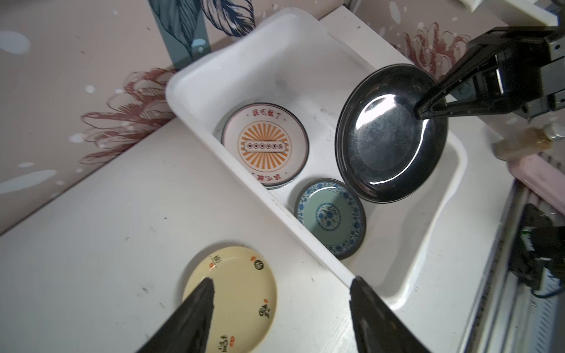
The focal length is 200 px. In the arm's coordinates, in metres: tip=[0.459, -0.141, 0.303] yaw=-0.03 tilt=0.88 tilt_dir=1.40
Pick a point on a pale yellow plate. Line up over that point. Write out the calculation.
Pale yellow plate: pixel (238, 270)
Going straight down, the gripper lands at: (252, 268)
Offset right in the picture: about -0.023 m
Offset up in the picture: about -0.002 m
Picture right, in the arm's axes = (cos(yaw), sin(yaw)) = (cos(-0.03), sin(-0.03)) = (1.000, -0.030)
Picture up, in the arm's axes = (-sin(yaw), cos(yaw)) = (0.030, 1.000)
Move = offset right * picture right + offset up * picture up = -0.023 * (1.000, -0.030) + (-0.002) * (0.030, 1.000) = (-0.023, -0.001) m
New position = tip + move = (0.459, -0.141) + (-0.023, -0.001) = (0.436, -0.142) m
Distance to move = sqrt((-0.023)^2 + (-0.001)^2) = 0.023 m
Lined up before the move (within 0.02 m)? 0.023 >= 0.02, so no
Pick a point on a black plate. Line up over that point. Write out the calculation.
Black plate: pixel (389, 146)
Going straight down, the gripper lands at: (252, 268)
Offset right in the picture: about 0.154 m
Offset up in the picture: about 0.133 m
Picture right, in the arm's axes = (cos(yaw), sin(yaw)) = (cos(-0.03), sin(-0.03)) = (1.000, -0.030)
Picture up, in the arm's axes = (-sin(yaw), cos(yaw)) = (0.030, 1.000)
Move = offset right * picture right + offset up * picture up = 0.154 * (1.000, -0.030) + 0.133 * (0.030, 1.000) = (0.158, 0.128) m
New position = tip + move = (0.459, -0.141) + (0.158, 0.128) = (0.617, -0.013) m
Distance to move = sqrt(0.158^2 + 0.128^2) = 0.203 m
Lined up before the move (within 0.02 m)? 0.203 >= 0.02, so no
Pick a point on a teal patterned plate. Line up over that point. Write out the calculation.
Teal patterned plate: pixel (328, 210)
Going straight down, the gripper lands at: (252, 268)
Offset right in the picture: about 0.154 m
Offset up in the picture: about 0.103 m
Picture right, in the arm's axes = (cos(yaw), sin(yaw)) = (cos(-0.03), sin(-0.03)) = (1.000, -0.030)
Picture up, in the arm's axes = (-sin(yaw), cos(yaw)) = (0.030, 1.000)
Move = offset right * picture right + offset up * picture up = 0.154 * (1.000, -0.030) + 0.103 * (0.030, 1.000) = (0.157, 0.098) m
New position = tip + move = (0.459, -0.141) + (0.157, 0.098) = (0.616, -0.043) m
Distance to move = sqrt(0.157^2 + 0.098^2) = 0.185 m
Lined up before the move (within 0.02 m)? 0.185 >= 0.02, so no
